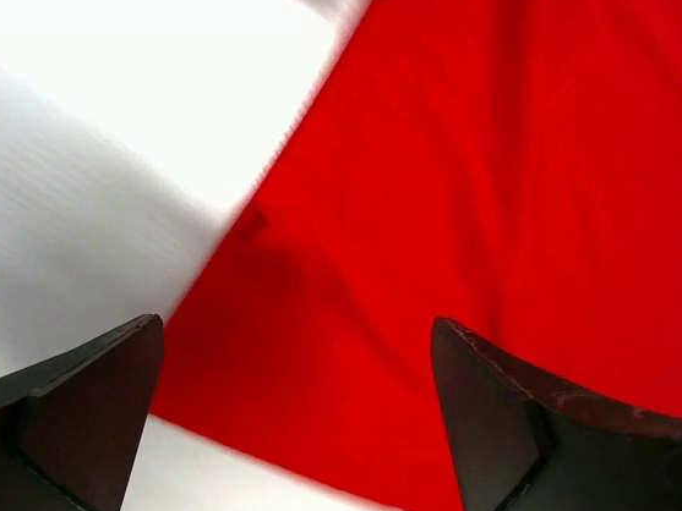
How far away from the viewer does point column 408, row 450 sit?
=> Depth: 0.282 m.
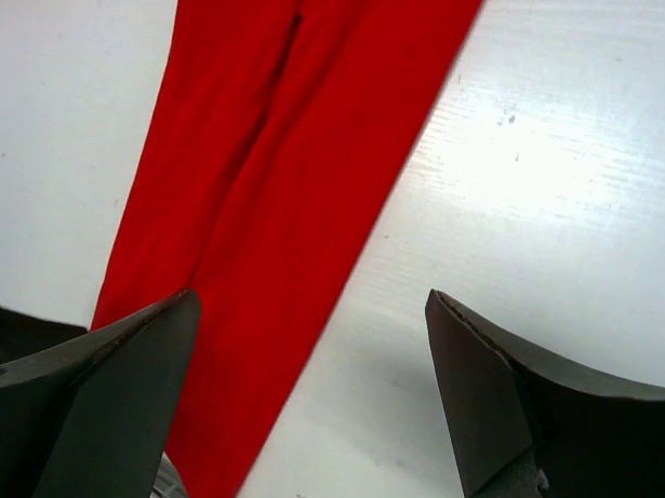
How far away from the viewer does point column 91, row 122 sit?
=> Depth: 0.408 m.
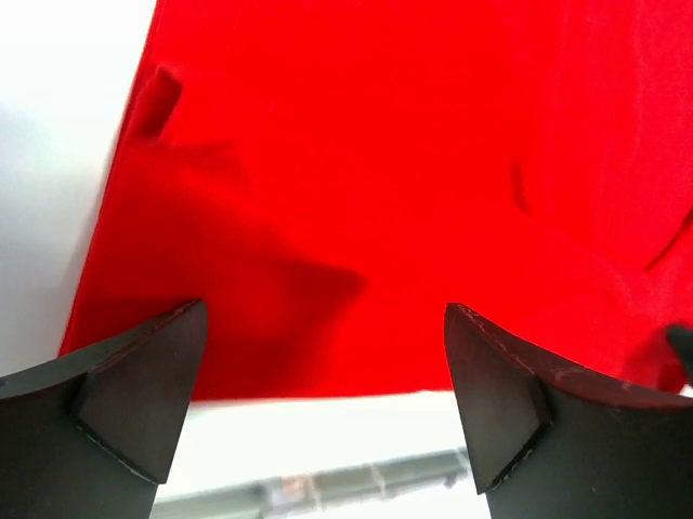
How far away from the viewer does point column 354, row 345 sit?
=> Depth: 0.206 m.
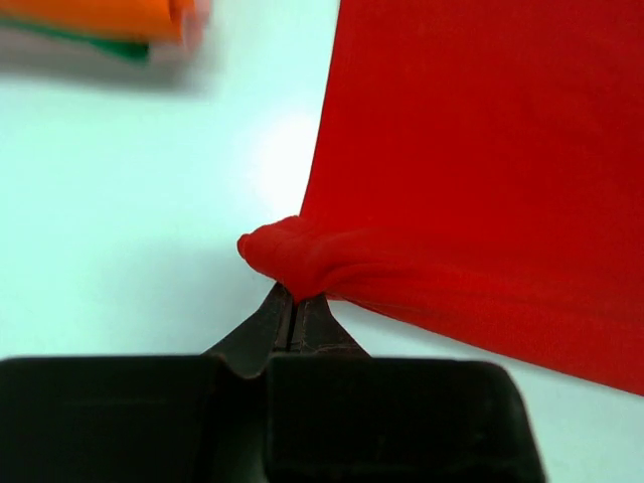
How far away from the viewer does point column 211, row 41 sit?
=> Depth: 0.273 m.
